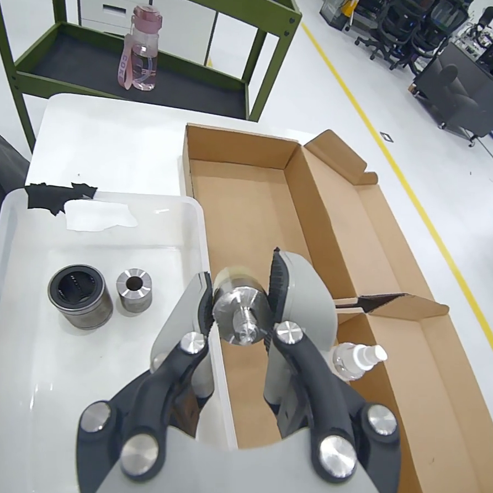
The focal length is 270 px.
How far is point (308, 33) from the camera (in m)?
2.794
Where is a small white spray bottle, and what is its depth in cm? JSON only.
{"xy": [355, 358], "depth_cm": 26.6}
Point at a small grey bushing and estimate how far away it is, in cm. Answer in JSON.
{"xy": [135, 290], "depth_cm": 31.1}
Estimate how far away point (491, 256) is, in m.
1.939
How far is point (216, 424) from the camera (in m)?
0.234
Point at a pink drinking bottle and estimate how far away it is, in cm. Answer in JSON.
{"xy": [141, 48], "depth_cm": 71.1}
